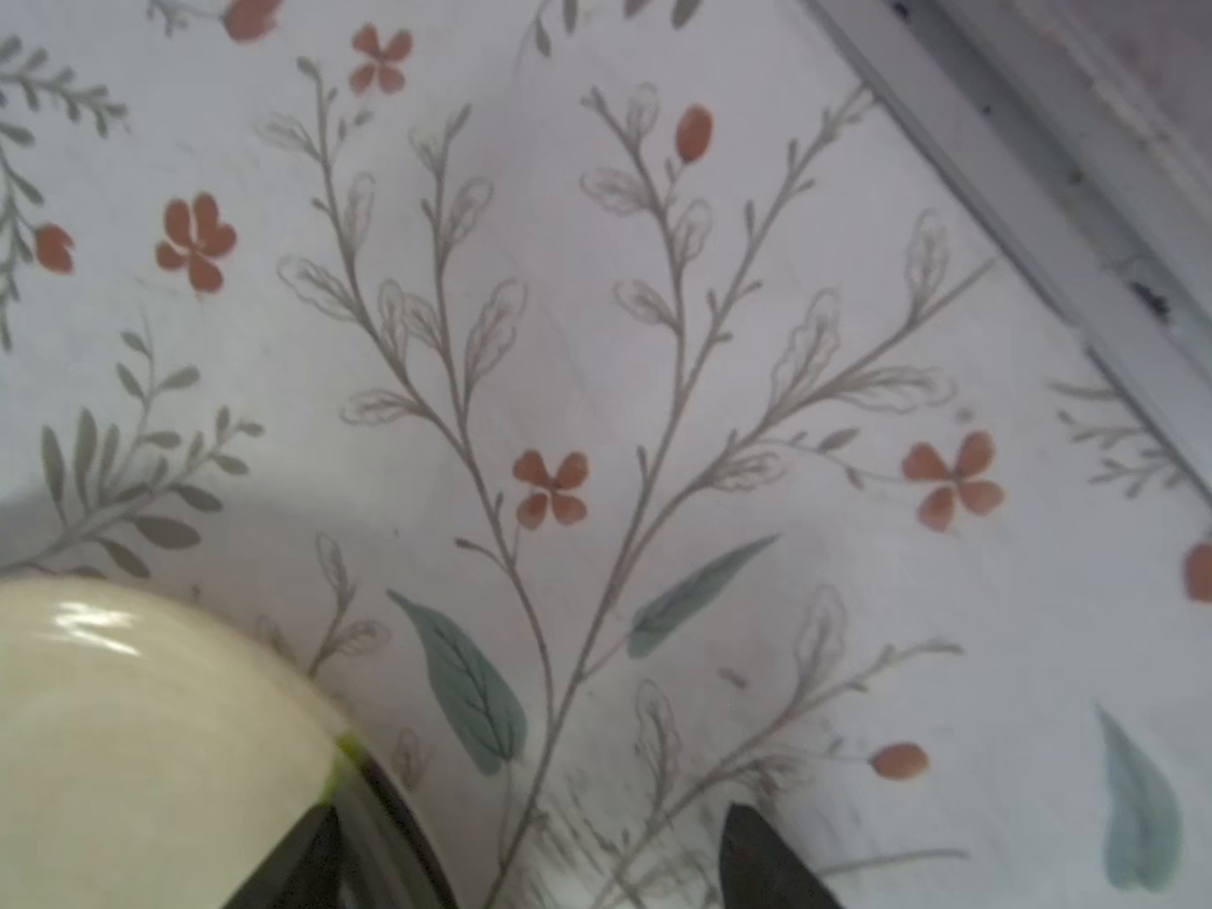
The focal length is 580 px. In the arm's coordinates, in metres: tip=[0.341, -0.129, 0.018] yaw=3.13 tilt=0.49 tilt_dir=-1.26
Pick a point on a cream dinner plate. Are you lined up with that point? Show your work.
Cream dinner plate: at (59, 758)
Spot straight below the gripper: (541, 818)
Gap right in the image ≈ -0.093 m
Gap up in the image ≈ 0.005 m
Image right, in the arm's axes = (cos(yaw), sin(yaw)) = (cos(3.13), sin(3.13)) = (-1.000, 0.012)
Image up, in the arm's axes = (-sin(yaw), cos(yaw)) = (-0.012, -1.000)
Move = gap right * image right + gap up * image up = -0.093 * (-1.000, 0.012) + 0.005 * (-0.012, -1.000) = (0.093, -0.006) m
New position = tip + move = (0.341, -0.129) + (0.093, -0.006) = (0.434, -0.135) m
Length of the move = sqrt(0.093^2 + (-0.006)^2) = 0.093 m
Lined up (within 0.02 m)? 0.093 >= 0.02, so no
